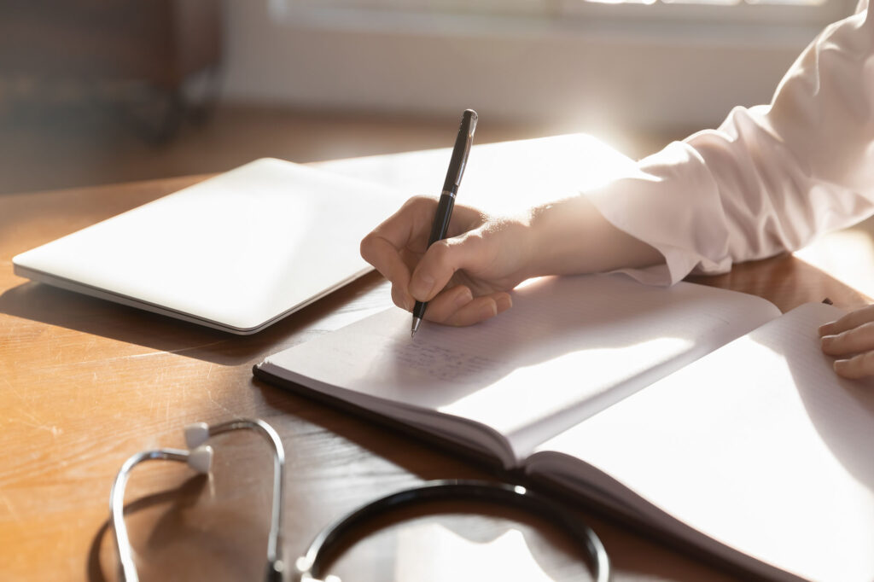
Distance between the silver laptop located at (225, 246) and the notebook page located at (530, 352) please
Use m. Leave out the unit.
0.21

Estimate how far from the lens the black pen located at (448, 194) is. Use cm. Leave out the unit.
69

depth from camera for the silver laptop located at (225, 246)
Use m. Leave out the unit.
0.75

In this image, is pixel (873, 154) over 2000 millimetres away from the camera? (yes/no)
no

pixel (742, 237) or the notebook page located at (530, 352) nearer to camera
notebook page located at (530, 352)

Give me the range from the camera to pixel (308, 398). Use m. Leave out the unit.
0.61

